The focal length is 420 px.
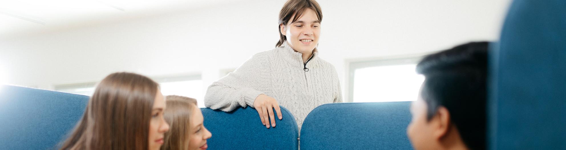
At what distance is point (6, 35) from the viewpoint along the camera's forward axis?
23.1 ft

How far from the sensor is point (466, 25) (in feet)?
12.1

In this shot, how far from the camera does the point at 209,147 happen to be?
144 cm

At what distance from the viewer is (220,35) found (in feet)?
17.0

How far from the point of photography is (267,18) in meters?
4.84

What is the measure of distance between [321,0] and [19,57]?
562 centimetres

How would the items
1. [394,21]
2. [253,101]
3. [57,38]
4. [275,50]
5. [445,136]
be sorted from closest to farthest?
[445,136]
[253,101]
[275,50]
[394,21]
[57,38]

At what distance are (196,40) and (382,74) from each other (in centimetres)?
246

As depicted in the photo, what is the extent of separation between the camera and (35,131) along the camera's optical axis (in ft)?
3.83

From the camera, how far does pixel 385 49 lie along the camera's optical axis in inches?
161

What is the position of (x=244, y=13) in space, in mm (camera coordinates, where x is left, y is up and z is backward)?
(467, 748, -5051)

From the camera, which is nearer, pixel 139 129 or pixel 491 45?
pixel 491 45

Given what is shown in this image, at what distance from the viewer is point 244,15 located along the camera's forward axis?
5.04 meters

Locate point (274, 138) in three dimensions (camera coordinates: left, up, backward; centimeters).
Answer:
(3, -19, -127)

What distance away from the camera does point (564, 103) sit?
409 millimetres

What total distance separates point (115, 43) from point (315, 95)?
530 cm

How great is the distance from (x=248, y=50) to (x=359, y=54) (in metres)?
1.38

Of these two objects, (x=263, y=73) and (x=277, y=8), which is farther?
(x=277, y=8)

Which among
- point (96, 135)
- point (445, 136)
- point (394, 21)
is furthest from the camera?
point (394, 21)

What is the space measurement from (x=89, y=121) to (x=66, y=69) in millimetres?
6236

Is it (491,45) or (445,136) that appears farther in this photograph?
(445,136)

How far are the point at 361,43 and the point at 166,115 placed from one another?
10.0 feet

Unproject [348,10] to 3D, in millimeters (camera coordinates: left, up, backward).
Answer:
(-684, 674, -4348)
